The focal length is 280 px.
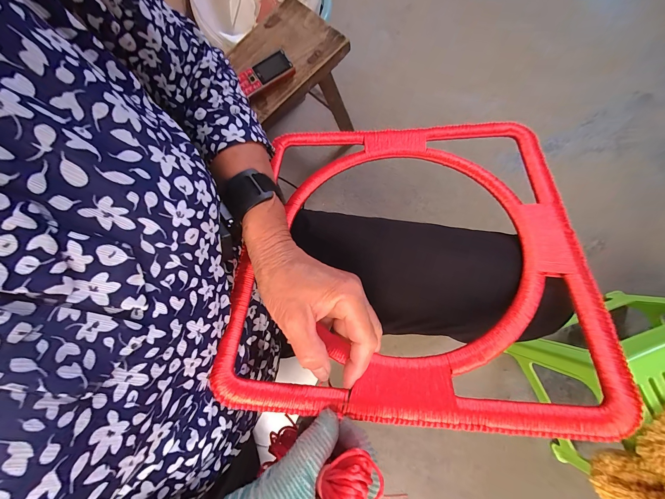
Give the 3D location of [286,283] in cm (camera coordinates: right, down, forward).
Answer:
(-3.7, 2.8, 22.6)

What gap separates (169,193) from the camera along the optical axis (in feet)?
0.568

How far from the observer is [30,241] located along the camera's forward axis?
12.0 cm

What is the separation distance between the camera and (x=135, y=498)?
0.638ft

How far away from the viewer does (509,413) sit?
214 mm

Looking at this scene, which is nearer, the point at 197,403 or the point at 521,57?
the point at 197,403

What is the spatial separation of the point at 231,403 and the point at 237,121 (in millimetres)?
258

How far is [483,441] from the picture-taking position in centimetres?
68.8

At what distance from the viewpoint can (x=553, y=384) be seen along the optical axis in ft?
2.363

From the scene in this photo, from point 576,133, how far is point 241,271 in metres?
1.027

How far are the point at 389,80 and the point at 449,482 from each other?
4.969 ft

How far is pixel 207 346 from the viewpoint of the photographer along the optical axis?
21.4 centimetres

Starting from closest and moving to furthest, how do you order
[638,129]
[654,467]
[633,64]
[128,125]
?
[128,125] < [654,467] < [638,129] < [633,64]

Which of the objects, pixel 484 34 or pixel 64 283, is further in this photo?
pixel 484 34

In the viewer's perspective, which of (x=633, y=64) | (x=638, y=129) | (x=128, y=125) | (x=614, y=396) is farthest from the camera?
(x=633, y=64)

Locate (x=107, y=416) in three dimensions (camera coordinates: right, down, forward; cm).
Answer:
(-11.8, 8.8, 14.7)

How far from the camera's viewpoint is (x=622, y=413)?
7.88 inches

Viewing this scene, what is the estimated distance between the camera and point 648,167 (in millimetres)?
763

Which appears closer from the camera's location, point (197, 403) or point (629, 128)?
point (197, 403)

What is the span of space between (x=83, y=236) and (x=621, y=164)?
1.157 metres

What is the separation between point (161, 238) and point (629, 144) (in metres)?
1.143

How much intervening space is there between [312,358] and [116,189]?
170 millimetres

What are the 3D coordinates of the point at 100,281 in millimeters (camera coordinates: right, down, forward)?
(-119, 17, 144)
